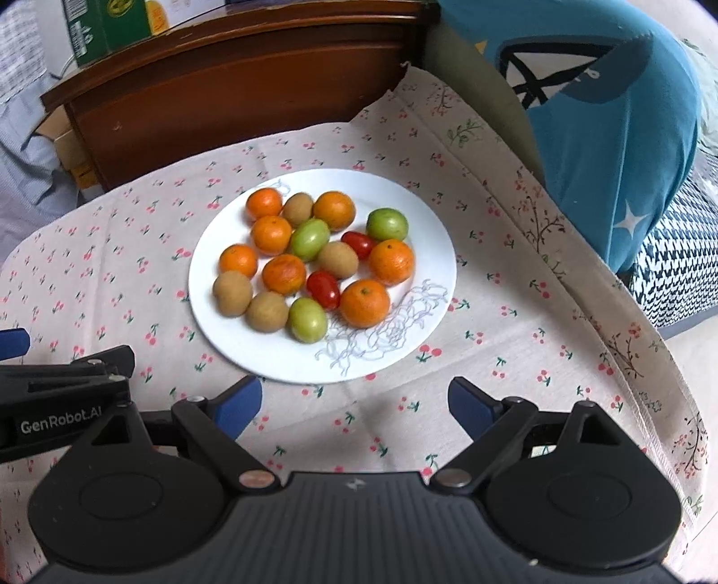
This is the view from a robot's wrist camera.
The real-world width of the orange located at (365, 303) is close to 3.2cm.
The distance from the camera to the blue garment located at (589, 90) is 12.9cm.
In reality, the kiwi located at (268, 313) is 2.7cm wide.
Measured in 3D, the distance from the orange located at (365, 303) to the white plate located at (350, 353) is 3.3cm.
